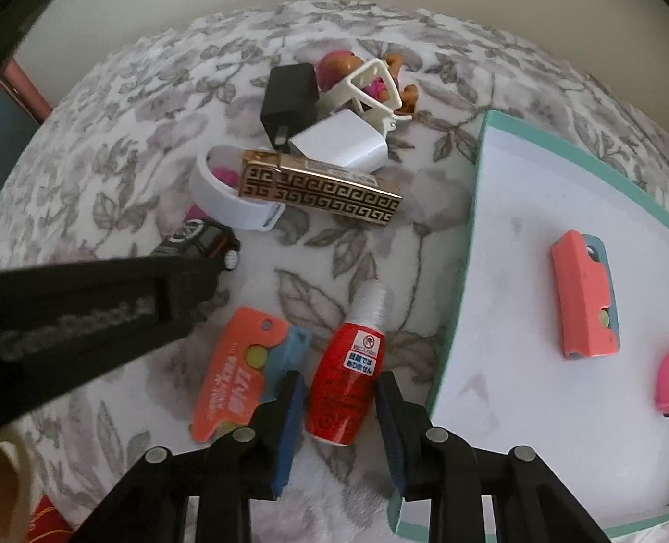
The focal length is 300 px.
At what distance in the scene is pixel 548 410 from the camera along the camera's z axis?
0.362 feet

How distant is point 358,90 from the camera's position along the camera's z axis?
0.448 ft

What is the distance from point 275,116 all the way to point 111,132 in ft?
0.799

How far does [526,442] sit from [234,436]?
0.136m

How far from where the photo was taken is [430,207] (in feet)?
0.522

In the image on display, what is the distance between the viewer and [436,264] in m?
0.147

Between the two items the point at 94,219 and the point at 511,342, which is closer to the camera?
the point at 511,342

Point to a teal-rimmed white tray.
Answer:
(457,299)

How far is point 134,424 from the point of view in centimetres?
13.1

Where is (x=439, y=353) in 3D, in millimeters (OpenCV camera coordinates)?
(51, 38, 132)

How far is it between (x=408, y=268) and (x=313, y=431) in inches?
3.59

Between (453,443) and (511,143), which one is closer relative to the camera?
(453,443)

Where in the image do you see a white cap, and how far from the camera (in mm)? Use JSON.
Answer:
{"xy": [369, 306], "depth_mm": 132}

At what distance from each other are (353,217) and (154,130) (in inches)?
8.56

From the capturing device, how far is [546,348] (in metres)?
0.122

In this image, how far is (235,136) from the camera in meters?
0.197

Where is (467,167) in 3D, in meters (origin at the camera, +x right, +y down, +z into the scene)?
(0.084, -0.068, 0.167)

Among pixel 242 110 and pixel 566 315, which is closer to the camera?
pixel 566 315

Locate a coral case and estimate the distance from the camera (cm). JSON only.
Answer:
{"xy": [583, 299], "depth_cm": 10.8}

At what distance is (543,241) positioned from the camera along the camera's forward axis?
14.2cm

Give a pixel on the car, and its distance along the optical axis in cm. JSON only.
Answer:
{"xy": [202, 242], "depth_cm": 12.7}
